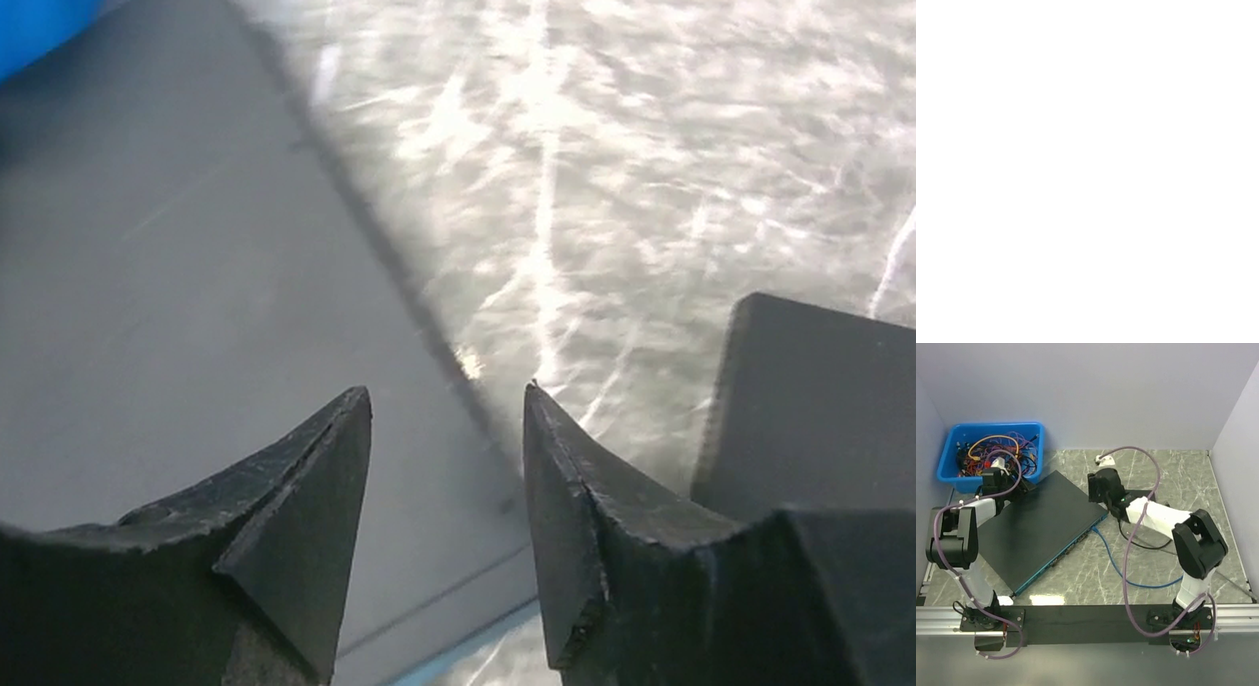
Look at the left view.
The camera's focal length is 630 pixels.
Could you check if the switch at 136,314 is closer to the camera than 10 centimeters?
nope
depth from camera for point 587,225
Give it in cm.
26.3 centimeters
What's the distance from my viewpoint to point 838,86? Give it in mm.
255 millimeters
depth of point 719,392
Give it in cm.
24.1 centimeters
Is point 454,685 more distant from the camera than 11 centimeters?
yep
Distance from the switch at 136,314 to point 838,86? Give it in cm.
29.9 centimeters
